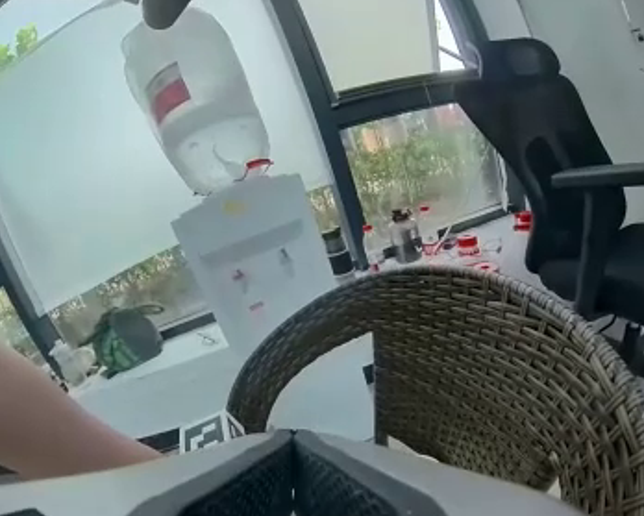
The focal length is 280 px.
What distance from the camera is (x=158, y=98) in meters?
0.543

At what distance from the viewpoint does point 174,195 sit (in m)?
1.121

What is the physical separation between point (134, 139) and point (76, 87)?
1.353 ft

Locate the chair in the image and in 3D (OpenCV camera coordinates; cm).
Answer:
[513, 374], at (17.1, 9.7, 21.0)

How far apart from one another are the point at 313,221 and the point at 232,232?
180mm

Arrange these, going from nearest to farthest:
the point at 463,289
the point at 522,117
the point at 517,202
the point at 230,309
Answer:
the point at 463,289, the point at 230,309, the point at 522,117, the point at 517,202

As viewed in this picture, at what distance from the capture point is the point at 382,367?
386mm

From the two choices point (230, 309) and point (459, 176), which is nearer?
point (230, 309)

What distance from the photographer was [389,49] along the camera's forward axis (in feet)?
4.031

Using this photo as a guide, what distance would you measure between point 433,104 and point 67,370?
6.761ft

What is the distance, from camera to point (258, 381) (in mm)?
450

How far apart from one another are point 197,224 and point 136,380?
78.5 centimetres

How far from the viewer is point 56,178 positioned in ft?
3.198

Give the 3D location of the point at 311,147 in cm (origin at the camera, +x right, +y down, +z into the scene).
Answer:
(-3.9, -48.1, 118.5)

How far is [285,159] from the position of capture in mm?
1179

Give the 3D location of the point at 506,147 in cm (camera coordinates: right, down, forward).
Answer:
(52.4, -32.4, 71.8)

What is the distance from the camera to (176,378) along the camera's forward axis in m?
0.921

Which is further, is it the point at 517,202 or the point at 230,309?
the point at 517,202
